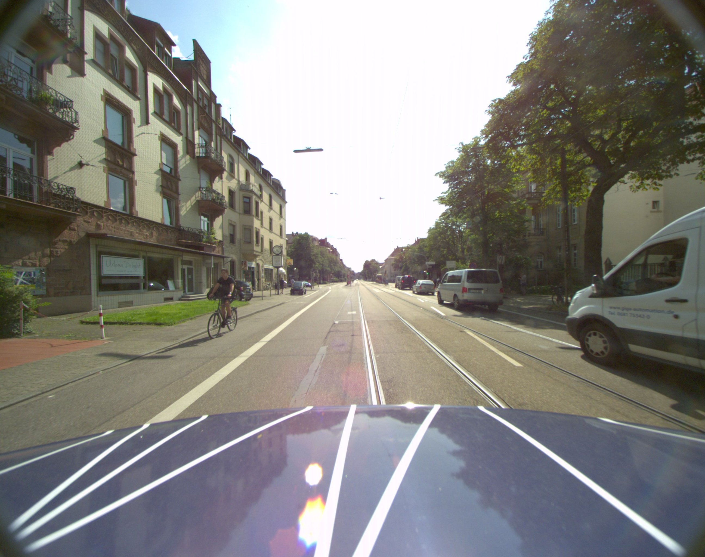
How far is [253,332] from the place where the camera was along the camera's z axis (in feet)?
27.2

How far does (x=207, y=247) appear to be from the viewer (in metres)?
18.9

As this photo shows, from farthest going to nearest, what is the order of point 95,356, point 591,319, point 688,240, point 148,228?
1. point 148,228
2. point 95,356
3. point 591,319
4. point 688,240

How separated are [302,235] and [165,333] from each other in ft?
181

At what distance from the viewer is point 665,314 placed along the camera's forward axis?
3248mm

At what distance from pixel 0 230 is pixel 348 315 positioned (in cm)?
1277

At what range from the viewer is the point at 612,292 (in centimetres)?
378

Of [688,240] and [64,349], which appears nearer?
[688,240]

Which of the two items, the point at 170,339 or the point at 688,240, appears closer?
the point at 688,240

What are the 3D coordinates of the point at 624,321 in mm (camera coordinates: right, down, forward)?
(4127, 611, 3778)

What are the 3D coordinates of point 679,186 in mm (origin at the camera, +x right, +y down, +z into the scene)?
(25606, -7436, 19489)

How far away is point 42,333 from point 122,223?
7534mm

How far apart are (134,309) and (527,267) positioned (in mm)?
26886

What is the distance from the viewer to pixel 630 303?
3798 millimetres

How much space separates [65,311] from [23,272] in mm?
2195

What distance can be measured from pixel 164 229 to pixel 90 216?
4351mm

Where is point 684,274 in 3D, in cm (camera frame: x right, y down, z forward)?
(492, -10, 369)

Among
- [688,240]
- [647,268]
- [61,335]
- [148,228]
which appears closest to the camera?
[688,240]

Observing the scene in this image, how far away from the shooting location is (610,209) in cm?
2070

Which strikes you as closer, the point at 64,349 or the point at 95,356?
the point at 95,356

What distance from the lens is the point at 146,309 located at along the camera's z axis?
12997 millimetres

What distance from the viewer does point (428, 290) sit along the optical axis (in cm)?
2332

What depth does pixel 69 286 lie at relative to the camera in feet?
34.8
